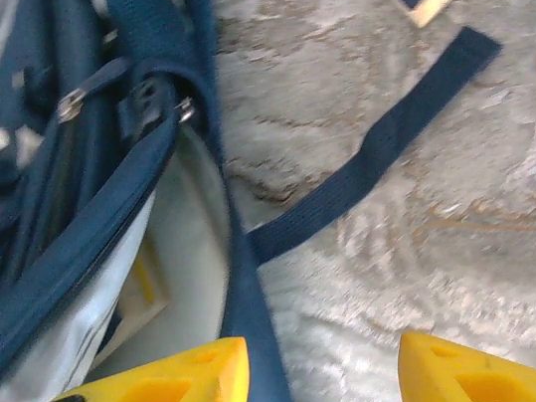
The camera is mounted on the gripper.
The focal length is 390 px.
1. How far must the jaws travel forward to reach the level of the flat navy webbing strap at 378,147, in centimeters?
14.3cm.
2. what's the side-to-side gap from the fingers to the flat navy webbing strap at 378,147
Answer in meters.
Right 0.033m.
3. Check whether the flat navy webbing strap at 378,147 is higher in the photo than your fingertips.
Yes.
